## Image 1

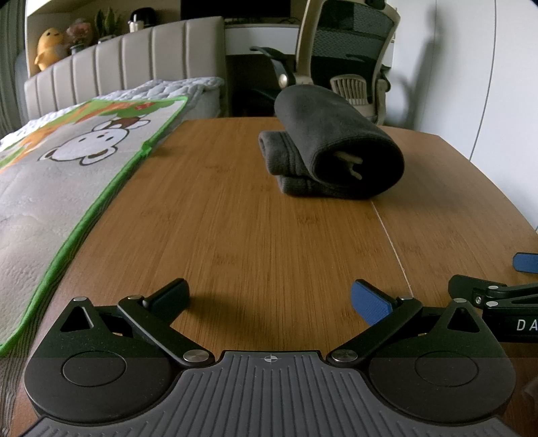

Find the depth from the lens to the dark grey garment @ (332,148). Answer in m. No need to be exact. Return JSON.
{"value_m": 0.19}
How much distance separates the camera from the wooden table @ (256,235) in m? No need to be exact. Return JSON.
{"value_m": 0.20}
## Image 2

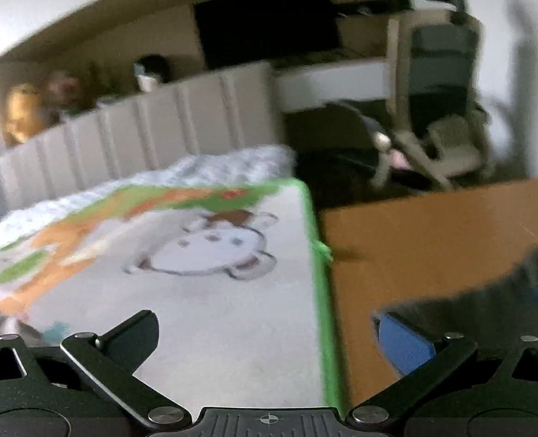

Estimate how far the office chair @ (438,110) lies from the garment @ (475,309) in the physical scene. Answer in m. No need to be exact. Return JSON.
{"value_m": 0.91}
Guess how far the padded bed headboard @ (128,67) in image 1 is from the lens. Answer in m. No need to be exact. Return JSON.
{"value_m": 0.99}
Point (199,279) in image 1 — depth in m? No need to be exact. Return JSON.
{"value_m": 0.16}
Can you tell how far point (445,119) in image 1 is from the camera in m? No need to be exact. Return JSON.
{"value_m": 0.78}
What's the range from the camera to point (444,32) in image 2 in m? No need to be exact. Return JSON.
{"value_m": 0.80}
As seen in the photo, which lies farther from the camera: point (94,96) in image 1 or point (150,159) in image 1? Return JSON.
{"value": "point (94,96) in image 1"}
